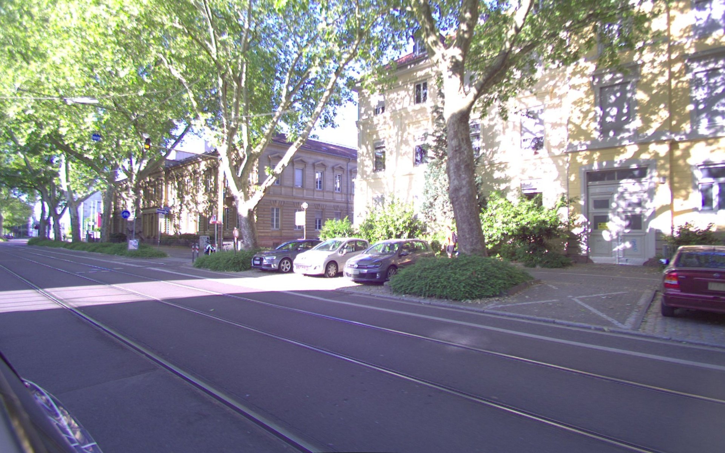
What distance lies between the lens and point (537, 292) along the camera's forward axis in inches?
407

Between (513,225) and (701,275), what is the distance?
994 centimetres

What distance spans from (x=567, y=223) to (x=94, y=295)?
1774cm

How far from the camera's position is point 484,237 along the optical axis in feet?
36.5

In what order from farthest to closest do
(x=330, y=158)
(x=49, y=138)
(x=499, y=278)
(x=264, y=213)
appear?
(x=330, y=158) → (x=264, y=213) → (x=49, y=138) → (x=499, y=278)

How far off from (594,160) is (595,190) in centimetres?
134

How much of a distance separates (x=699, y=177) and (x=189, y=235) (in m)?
42.7

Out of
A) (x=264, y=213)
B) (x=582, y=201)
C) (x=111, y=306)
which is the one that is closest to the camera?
(x=111, y=306)

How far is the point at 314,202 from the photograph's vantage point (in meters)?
40.6

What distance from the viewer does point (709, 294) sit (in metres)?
6.76

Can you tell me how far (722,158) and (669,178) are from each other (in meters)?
1.91

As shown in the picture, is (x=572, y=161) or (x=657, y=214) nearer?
(x=657, y=214)

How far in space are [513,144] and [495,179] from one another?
6.76 feet

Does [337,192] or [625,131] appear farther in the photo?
[337,192]

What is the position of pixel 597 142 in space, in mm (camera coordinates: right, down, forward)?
(11148, -3742, 17472)

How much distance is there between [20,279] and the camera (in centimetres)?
1312

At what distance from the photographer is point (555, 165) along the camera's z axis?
63.2ft

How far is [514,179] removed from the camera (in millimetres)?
20585

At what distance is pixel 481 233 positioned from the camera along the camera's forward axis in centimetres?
1109

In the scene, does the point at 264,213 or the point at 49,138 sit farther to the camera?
the point at 264,213

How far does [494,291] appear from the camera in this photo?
9673mm

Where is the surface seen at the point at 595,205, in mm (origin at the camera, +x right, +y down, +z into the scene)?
(11250, -908, 17791)

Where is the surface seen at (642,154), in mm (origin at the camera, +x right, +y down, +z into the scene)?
(12433, -2986, 16413)
